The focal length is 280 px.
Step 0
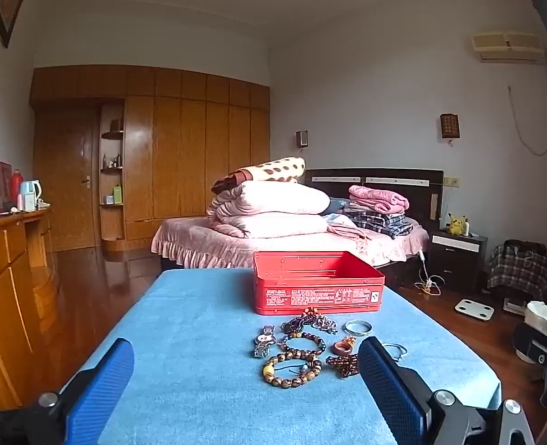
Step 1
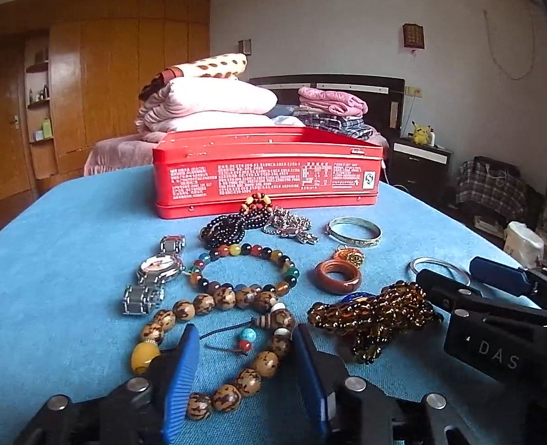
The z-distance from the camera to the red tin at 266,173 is 0.26 metres.
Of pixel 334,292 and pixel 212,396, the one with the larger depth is pixel 334,292.
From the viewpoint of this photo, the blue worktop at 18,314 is 0.12 metres away.
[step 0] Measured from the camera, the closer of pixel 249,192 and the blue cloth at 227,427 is the blue cloth at 227,427.
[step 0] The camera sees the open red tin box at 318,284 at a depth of 0.48 metres.
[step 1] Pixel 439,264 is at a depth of 0.19 metres.
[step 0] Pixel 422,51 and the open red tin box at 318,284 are 3.17 metres apart.
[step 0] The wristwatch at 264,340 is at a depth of 0.37 metres.
